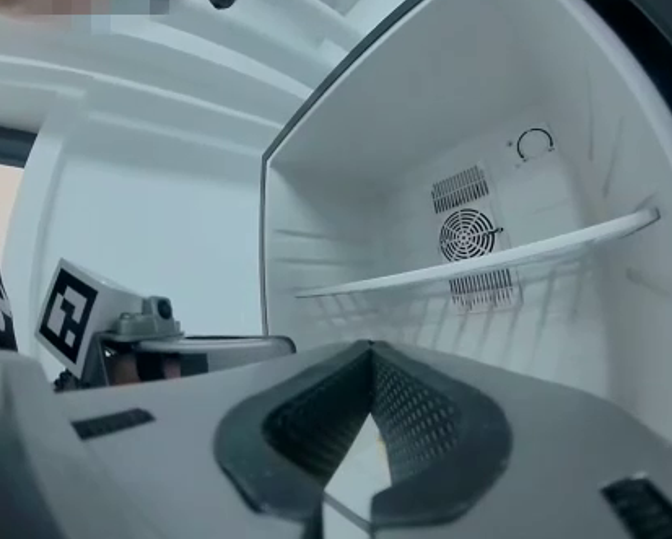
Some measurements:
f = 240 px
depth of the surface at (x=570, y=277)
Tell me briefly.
From where the picture was taken, the surface at (x=570, y=277) is about 20.6 cm away.
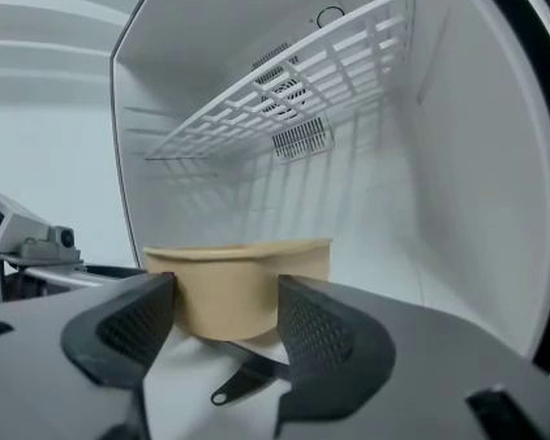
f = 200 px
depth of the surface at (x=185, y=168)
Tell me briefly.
From where the picture was taken, the surface at (x=185, y=168) is about 32.0 cm away.
